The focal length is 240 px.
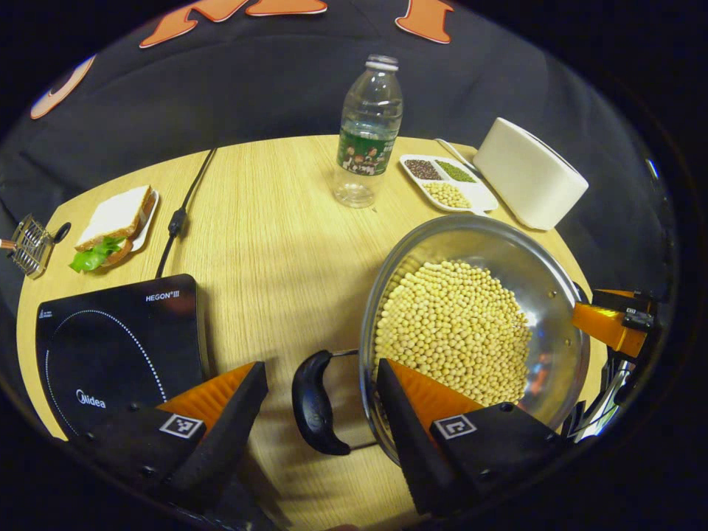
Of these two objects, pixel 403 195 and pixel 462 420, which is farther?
pixel 403 195

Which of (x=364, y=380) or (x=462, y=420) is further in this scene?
(x=364, y=380)

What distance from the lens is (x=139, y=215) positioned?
0.634 ft

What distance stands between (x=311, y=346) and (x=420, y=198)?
28.8 centimetres

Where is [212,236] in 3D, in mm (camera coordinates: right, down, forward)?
(-164, -40, 234)

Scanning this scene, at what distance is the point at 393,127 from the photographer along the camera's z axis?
0.198 meters

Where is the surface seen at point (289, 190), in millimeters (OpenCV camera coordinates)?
(-86, -117, 296)

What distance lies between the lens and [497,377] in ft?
0.595

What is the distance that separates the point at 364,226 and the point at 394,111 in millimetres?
165

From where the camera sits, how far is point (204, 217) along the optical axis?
0.247 meters

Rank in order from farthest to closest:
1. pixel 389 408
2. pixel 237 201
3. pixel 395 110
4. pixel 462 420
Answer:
pixel 237 201, pixel 395 110, pixel 389 408, pixel 462 420

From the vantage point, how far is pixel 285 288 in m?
0.231

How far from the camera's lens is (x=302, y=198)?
0.959 feet

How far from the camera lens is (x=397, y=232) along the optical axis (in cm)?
30.0

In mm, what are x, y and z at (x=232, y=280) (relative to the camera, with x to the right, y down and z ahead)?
(-124, 18, 216)

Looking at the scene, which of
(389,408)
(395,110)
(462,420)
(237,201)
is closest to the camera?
(462,420)

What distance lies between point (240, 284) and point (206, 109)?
14.94 inches

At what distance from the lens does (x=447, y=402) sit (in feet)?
0.299

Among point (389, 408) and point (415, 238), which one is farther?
point (415, 238)

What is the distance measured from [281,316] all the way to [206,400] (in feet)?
0.452

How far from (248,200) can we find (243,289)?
5.59 inches

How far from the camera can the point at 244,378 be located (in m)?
0.109

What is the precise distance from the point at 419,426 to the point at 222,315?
202mm
